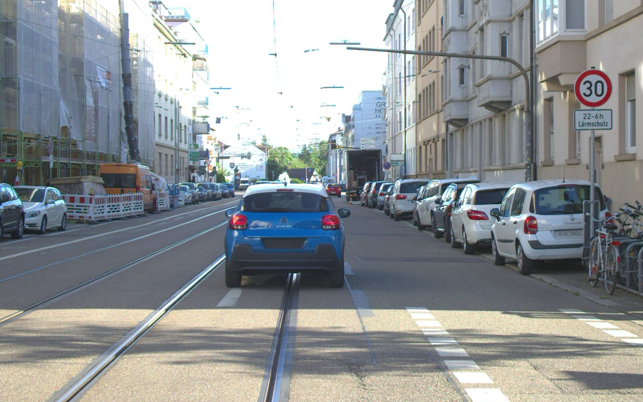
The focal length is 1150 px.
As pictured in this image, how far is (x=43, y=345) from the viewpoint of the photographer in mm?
10501

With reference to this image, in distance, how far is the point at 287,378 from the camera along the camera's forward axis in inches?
354

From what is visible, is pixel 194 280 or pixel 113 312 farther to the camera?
pixel 194 280

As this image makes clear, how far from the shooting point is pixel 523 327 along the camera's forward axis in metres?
11.9

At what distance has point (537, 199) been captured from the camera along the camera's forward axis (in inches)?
764

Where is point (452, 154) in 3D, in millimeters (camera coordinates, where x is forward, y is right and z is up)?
(65429, 7439, 2648)

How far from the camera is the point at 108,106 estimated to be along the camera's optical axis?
189 ft

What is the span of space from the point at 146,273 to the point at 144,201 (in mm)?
34411

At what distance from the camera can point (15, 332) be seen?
11.4 metres

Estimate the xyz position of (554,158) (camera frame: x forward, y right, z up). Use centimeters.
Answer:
(3625, 732, 132)

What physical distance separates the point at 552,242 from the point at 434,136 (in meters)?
56.2

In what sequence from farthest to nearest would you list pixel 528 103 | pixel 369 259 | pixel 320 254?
1. pixel 528 103
2. pixel 369 259
3. pixel 320 254

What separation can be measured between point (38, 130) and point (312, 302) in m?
39.7

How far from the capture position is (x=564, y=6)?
3180 cm

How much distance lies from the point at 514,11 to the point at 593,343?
32.9 metres

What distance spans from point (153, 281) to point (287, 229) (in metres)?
2.58

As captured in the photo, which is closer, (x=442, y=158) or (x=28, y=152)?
(x=28, y=152)

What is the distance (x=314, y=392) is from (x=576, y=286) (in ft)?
30.7

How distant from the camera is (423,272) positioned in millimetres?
18849

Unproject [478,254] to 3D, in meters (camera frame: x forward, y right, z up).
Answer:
(24.15, 3.30, -1.12)

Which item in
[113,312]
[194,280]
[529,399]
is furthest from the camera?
[194,280]

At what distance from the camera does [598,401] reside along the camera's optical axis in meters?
7.87

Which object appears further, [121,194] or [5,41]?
[121,194]
